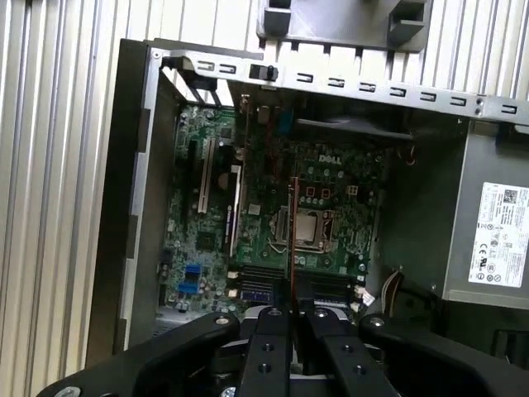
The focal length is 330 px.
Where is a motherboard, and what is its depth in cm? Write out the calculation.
Location: (221, 152)
Edge pixels: (170, 207), (374, 231)
Apparent span = sqrt((374 - 170)^2 + (231 - 207)^2) = 205 px
Actual span ≈ 24.7 cm
Depth = focal length * actual span / apparent span = 330 * 24.7 / 205 = 39.8 cm
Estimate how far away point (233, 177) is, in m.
0.378
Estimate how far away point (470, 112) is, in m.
0.230
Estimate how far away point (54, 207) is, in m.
0.396
